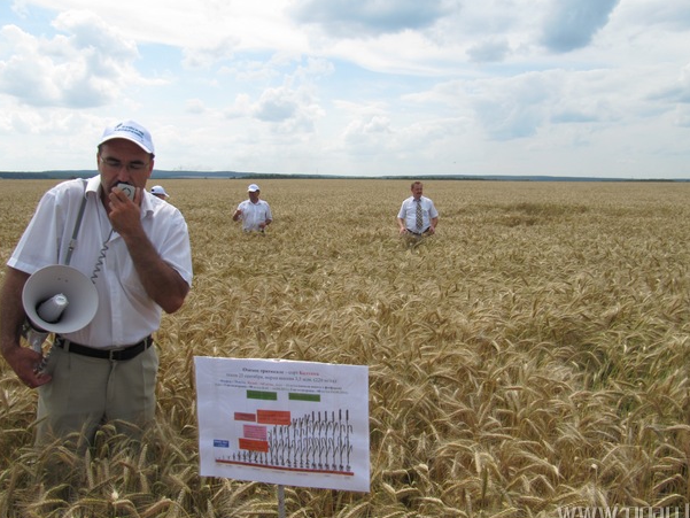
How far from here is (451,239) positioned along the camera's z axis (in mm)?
11209

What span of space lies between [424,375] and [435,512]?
3.21 feet

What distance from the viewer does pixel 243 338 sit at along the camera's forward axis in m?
4.10

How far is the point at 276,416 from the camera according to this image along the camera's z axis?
6.39 feet

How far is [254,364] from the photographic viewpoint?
1.93 metres

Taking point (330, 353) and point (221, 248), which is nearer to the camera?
point (330, 353)

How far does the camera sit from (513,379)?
3393 mm

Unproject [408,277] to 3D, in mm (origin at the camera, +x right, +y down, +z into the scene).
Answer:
(793, 231, 6678)

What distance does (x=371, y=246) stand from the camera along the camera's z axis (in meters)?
9.79

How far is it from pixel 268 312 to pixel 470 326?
1806 millimetres

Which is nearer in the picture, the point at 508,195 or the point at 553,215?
the point at 553,215

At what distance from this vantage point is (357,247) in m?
9.75

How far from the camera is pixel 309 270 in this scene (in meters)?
7.73

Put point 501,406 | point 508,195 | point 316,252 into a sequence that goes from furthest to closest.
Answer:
1. point 508,195
2. point 316,252
3. point 501,406

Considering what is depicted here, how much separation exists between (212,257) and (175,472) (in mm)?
6315

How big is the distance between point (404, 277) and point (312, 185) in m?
66.0

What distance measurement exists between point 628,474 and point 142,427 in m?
2.28

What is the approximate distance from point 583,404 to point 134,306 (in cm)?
240

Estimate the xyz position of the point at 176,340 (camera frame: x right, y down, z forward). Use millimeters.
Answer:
(-1233, 596, 3913)

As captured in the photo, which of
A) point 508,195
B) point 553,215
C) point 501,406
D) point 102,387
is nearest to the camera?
point 102,387

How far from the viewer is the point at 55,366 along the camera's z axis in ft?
8.44

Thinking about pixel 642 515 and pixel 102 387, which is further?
pixel 102 387

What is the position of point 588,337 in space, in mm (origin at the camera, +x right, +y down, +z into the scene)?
(1999, 642, 4355)
